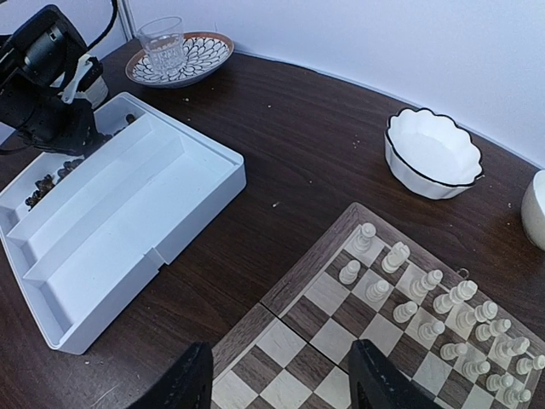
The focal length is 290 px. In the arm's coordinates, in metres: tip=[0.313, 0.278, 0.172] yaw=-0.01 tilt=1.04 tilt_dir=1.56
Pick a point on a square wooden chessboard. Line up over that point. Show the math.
Square wooden chessboard: at (283, 358)
Where the gripper would land: (283, 372)
Error right in the picture ≈ 0.000 m
Error up in the picture ≈ 0.012 m
Picture right, in the arm's axes = (cos(yaw), sin(yaw)) = (cos(-0.01), sin(-0.01)) = (1.000, -0.010)
Picture up, in the arm's axes = (-sin(yaw), cos(yaw)) = (0.010, 1.000)
Move = error right * picture right + error up * picture up = 0.000 * (1.000, -0.010) + 0.012 * (0.010, 1.000) = (0.000, 0.012) m
New position = tip + move = (0.313, 0.278) + (0.000, 0.012) = (0.313, 0.290) m
Distance to move = sqrt(0.000^2 + 0.012^2) = 0.012 m
Lined up already (within 0.02 m)? 0.012 < 0.02, so yes
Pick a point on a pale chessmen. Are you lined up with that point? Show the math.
Pale chessmen: at (400, 251)
Where the gripper would land: (283, 372)
Error right in the picture ≈ 0.099 m
Error up in the picture ≈ 0.086 m
Picture right, in the arm's axes = (cos(yaw), sin(yaw)) = (cos(-0.01), sin(-0.01)) = (1.000, -0.010)
Picture up, in the arm's axes = (-sin(yaw), cos(yaw)) = (0.010, 1.000)
Move = error right * picture right + error up * picture up = 0.099 * (1.000, -0.010) + 0.086 * (0.010, 1.000) = (0.100, 0.085) m
New position = tip + move = (0.313, 0.278) + (0.100, 0.085) = (0.413, 0.363) m
Distance to move = sqrt(0.100^2 + 0.085^2) = 0.131 m
Lined up (within 0.02 m)? 0.131 >= 0.02, so no
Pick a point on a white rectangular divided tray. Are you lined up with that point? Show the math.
White rectangular divided tray: at (86, 250)
Where the gripper would land: (283, 372)
Error right in the picture ≈ -0.224 m
Error up in the picture ≈ 0.113 m
Picture right, in the arm's axes = (cos(yaw), sin(yaw)) = (cos(-0.01), sin(-0.01)) = (1.000, -0.010)
Picture up, in the arm's axes = (-sin(yaw), cos(yaw)) = (0.010, 1.000)
Move = error right * picture right + error up * picture up = -0.224 * (1.000, -0.010) + 0.113 * (0.010, 1.000) = (-0.223, 0.115) m
New position = tip + move = (0.313, 0.278) + (-0.223, 0.115) = (0.090, 0.393) m
Distance to move = sqrt((-0.223)^2 + 0.115^2) = 0.251 m
Lined up (within 0.02 m)? 0.251 >= 0.02, so no
